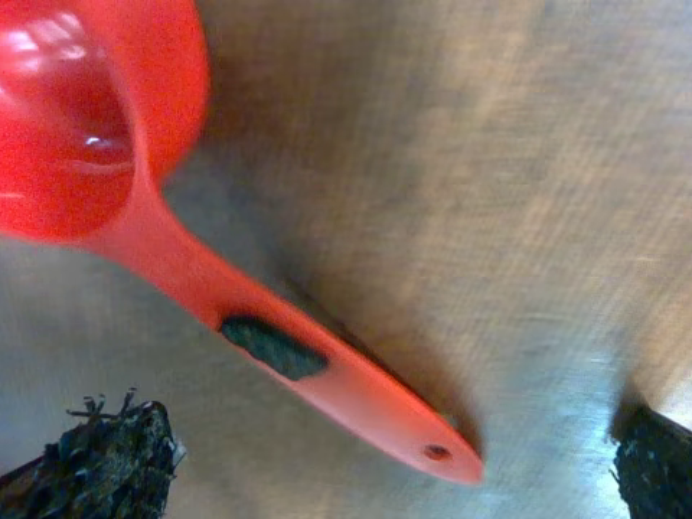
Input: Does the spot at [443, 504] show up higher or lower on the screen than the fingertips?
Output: lower
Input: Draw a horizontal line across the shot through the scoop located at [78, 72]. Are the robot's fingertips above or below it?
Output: below
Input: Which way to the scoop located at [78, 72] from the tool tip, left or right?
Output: left
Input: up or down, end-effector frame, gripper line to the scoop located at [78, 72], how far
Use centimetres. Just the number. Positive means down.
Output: -6.7
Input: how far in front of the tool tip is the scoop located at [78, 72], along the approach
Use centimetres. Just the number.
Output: 1.0
